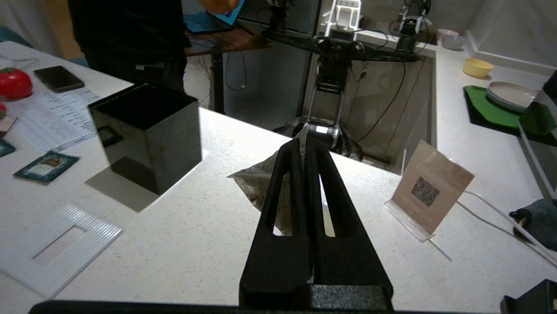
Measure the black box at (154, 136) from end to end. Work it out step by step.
Actual size ≈ 20.7 cm
Edge pixels: (135, 85), (172, 184)
Apparent size = √((172 - 135)² + (184 - 85)²) = 106 px
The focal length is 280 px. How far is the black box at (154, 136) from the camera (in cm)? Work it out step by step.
Distance from the camera = focal length × actual size / apparent size = 280 × 20.7 / 106 = 54.7 cm
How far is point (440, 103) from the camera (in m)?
0.942
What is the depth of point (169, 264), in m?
0.440
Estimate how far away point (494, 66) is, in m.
1.303
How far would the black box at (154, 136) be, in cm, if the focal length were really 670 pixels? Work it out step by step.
Distance from the camera = focal length × actual size / apparent size = 670 × 20.7 / 106 = 130.8 cm
